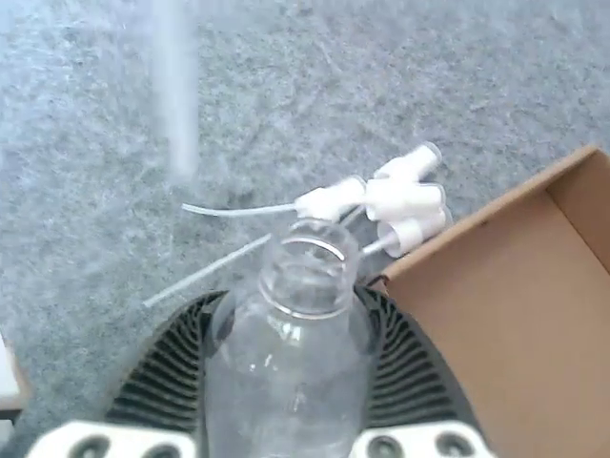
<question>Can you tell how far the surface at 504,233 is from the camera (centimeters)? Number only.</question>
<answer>28.8</answer>
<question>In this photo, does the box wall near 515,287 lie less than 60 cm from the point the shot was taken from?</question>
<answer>Yes</answer>
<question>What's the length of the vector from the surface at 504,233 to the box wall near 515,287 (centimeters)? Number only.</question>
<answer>3.7</answer>
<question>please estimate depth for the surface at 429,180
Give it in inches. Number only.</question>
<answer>11.5</answer>
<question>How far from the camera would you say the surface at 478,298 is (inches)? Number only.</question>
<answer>10.7</answer>
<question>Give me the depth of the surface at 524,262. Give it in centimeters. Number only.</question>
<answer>28.3</answer>
